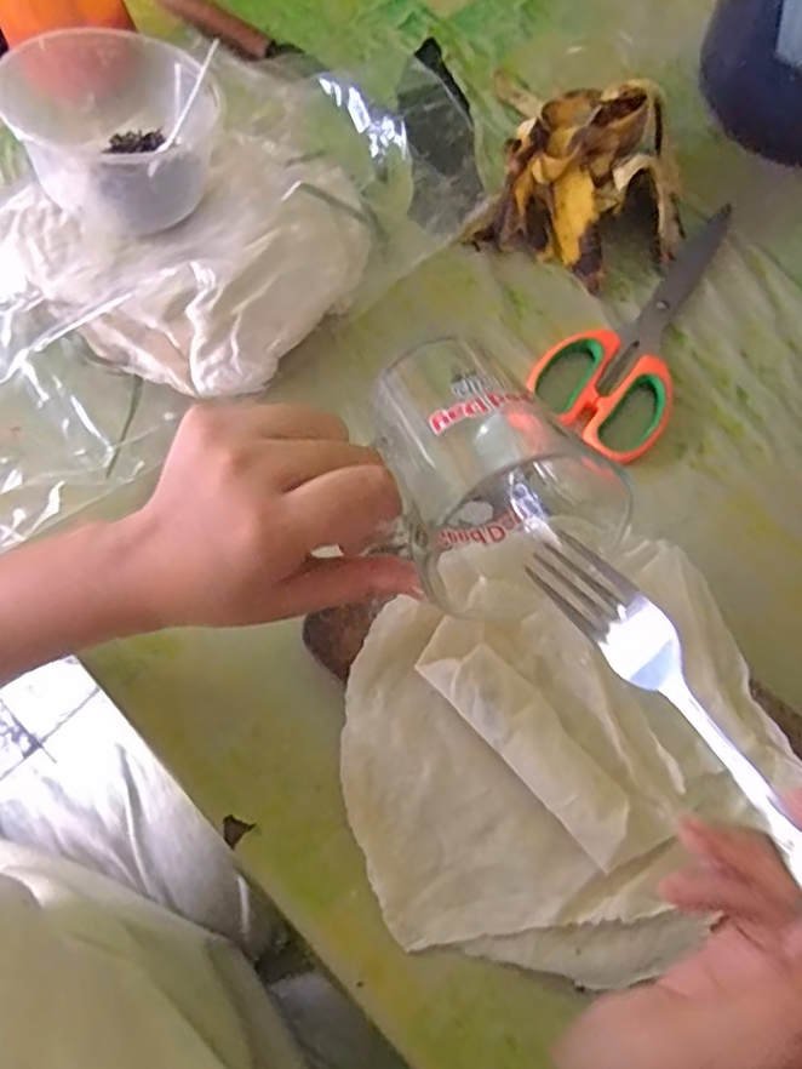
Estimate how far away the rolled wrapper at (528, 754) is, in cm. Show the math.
Endpoints: (438, 629), (627, 834)
Actual size ≈ 12.4 cm
Size in the image = sqrt((627 - 438)^2 + (834 - 629)^2) = 279 px
Focal length ≈ 720 px
Depth = focal length * actual size / size in the image = 720 * 12.4 / 279 = 32.0 cm
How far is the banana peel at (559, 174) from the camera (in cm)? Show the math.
Endpoints: (463, 234), (683, 234)
Actual size ≈ 13.3 cm
Size in the image = 683 - 463 = 220 px
Depth = focal length * actual size / size in the image = 720 * 13.3 / 220 = 43.5 cm
